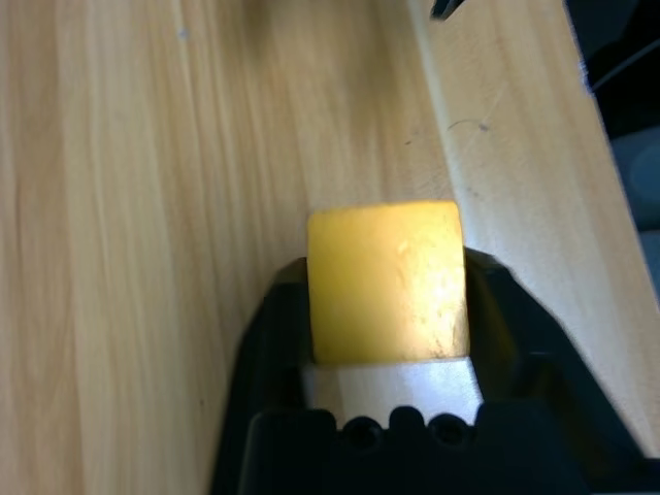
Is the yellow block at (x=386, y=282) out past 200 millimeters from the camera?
No
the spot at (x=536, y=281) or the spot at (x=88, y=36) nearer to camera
spot at (x=536, y=281)
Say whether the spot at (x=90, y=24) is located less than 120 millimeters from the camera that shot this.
No
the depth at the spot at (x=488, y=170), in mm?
228
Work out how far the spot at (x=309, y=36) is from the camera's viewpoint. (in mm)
248
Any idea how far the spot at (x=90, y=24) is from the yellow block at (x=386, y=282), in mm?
270
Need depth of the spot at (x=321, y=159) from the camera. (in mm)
234
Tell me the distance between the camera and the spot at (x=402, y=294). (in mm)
101
